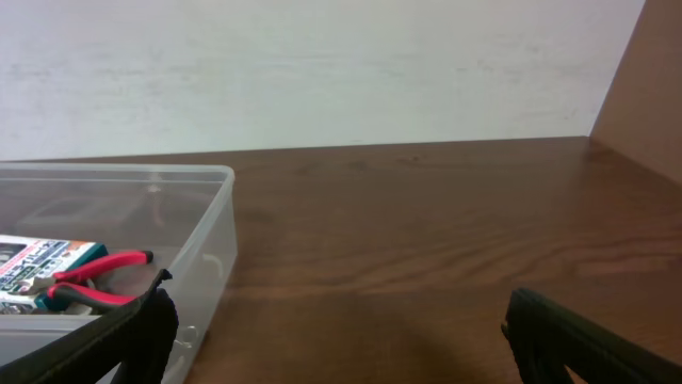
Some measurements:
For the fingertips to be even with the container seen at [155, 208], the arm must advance 10.2 in.
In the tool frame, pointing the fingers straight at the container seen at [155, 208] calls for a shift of 7.9 in to the left and 4.0 in down.
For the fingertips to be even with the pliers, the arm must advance 6.3 in.
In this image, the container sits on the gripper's left.
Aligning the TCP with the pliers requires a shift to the left.
